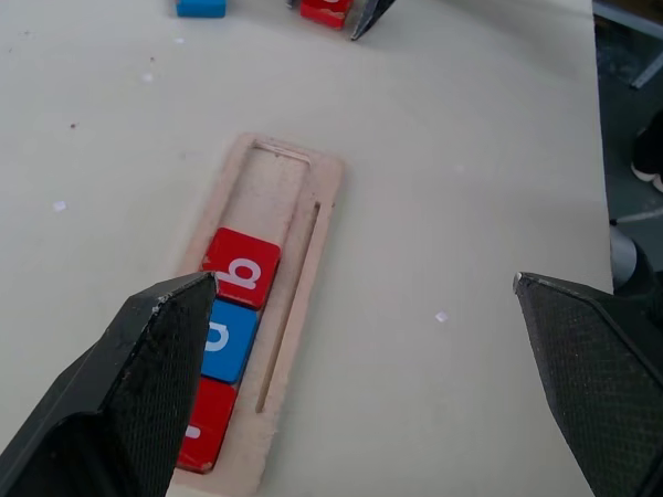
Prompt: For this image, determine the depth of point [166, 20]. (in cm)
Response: About 25.7 cm.

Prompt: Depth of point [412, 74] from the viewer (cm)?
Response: About 28.1 cm.

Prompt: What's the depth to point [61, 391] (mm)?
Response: About 60 mm.

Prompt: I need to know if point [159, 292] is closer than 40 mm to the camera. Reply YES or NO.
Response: NO.

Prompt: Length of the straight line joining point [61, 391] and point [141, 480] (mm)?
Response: About 18 mm.

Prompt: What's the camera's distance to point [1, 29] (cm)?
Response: About 23.0 cm.

